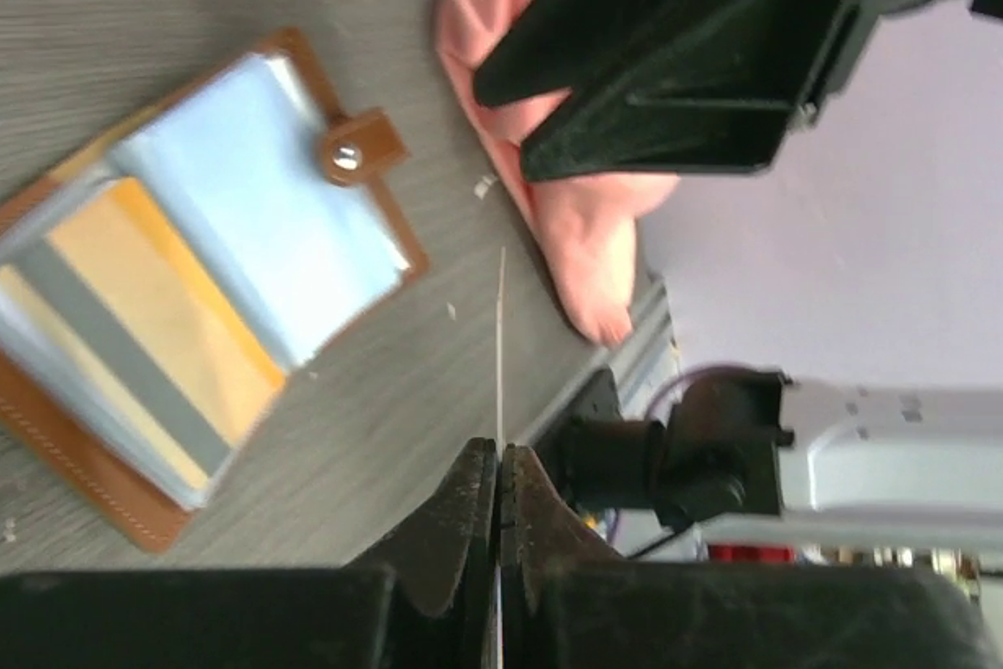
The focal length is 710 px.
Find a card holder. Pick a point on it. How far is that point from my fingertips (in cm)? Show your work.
Where the fingertips would meet: pixel (495, 461), depth ≈ 14.9 cm
Card holder: pixel (119, 310), depth ≈ 20.3 cm
Ahead = object depth − fingertip depth = 20.3 − 14.9 = 5.4 cm
Right of the fingertips ≈ -11.0 cm
Down from the fingertips ≈ -3.7 cm
Distance = √(ahead² + right² + down²) = √(5.4² + (-11.0)² + (-3.7)²) = 12.8 cm
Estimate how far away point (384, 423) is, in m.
0.325
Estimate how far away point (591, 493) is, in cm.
45.7
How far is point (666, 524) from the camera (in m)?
0.431
